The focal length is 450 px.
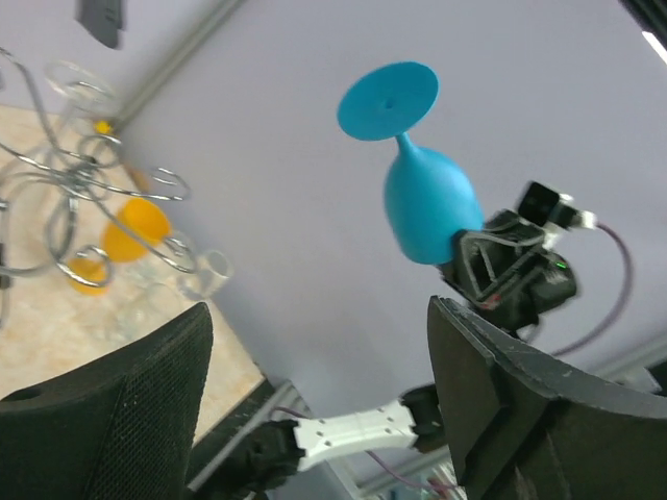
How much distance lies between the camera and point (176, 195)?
3.436ft

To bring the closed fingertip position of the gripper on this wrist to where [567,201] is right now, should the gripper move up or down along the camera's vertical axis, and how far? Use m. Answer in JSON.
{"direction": "up", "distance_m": 0.069}

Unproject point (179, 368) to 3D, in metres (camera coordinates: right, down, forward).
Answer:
(-0.038, 0.029, 0.110)

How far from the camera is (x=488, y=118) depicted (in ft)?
2.708

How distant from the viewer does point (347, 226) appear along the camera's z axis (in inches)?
37.02

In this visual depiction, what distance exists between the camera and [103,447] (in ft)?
0.236

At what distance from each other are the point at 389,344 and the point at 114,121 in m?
0.818

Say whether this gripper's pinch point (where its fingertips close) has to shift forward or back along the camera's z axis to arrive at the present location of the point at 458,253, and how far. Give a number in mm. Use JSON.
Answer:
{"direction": "forward", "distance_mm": 252}

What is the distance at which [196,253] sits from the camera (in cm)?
105.7

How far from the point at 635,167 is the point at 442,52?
389mm

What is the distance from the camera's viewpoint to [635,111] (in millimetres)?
753

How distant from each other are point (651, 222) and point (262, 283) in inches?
29.78

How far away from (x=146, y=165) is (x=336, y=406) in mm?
717

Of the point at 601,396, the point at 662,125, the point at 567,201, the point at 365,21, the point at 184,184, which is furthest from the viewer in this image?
the point at 184,184

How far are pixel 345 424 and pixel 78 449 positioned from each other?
68.7 centimetres

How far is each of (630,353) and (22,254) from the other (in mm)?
1033

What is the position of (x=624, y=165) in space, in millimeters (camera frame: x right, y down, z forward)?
(496, -145, 770)

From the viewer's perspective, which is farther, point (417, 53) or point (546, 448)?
point (417, 53)

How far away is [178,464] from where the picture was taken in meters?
0.110

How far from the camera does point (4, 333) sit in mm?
576

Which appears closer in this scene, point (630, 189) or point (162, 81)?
point (630, 189)

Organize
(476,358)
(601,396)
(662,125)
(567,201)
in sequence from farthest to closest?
(662,125), (567,201), (476,358), (601,396)

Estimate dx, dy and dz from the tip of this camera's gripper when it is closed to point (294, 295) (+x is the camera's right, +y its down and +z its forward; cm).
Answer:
(-8.5, 8.1, 84.9)

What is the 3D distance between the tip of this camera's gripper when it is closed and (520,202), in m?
0.412

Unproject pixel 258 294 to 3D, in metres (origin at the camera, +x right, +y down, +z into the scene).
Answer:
(-0.170, 0.101, 1.022)

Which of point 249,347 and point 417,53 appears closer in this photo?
point 417,53

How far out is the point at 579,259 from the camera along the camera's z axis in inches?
31.87
